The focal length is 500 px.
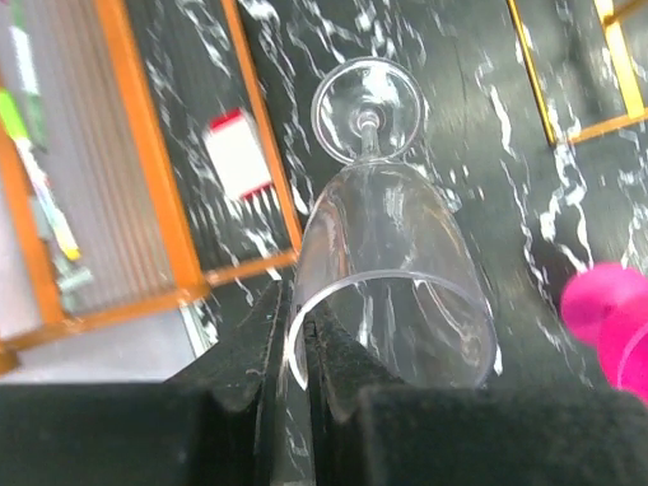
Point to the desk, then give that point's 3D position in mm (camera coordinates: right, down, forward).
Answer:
(452, 76), at (113, -147, 442)

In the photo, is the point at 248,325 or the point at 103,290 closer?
the point at 248,325

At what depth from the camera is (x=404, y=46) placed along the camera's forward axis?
0.447 metres

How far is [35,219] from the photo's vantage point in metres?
0.372

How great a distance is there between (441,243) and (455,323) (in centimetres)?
2.4

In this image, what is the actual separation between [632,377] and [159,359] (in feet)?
1.383

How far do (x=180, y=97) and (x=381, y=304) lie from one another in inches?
15.98

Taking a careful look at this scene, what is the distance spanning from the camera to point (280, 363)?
90 mm

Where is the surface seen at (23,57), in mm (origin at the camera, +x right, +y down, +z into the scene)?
(-226, -139, 359)

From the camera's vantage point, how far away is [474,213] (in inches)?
17.87

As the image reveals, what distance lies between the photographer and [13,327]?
35.8 cm

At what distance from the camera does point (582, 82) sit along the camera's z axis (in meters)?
0.421

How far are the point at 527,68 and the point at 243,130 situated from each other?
25.6 centimetres

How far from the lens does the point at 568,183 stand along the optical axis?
0.434 m

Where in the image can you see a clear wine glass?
(395, 269)

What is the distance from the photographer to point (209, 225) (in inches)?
20.10

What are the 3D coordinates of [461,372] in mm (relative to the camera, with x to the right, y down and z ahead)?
(38, 36, 141)

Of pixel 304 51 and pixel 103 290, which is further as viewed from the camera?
pixel 304 51

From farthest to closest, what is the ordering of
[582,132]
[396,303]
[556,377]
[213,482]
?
[556,377]
[582,132]
[396,303]
[213,482]
